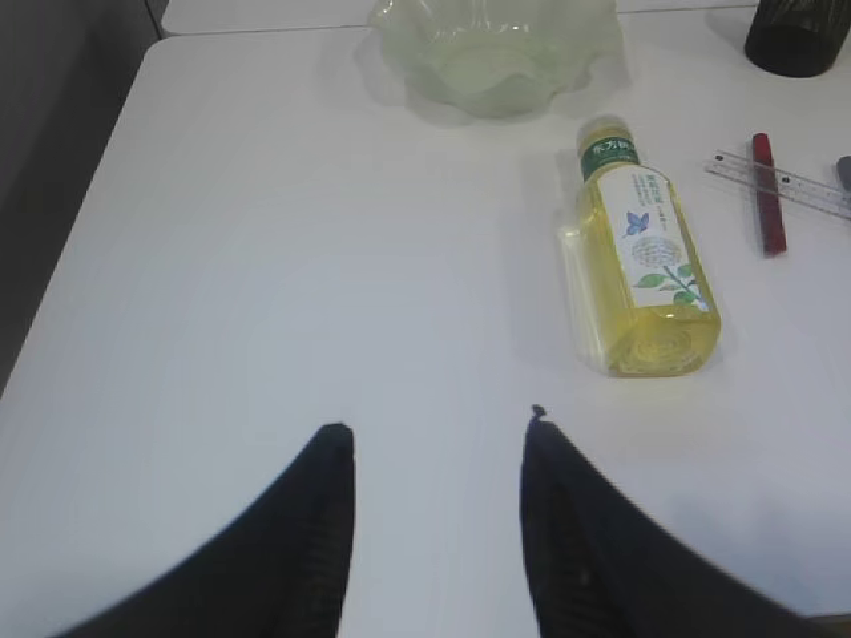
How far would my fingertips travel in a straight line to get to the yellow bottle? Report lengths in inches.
About 11.9 in
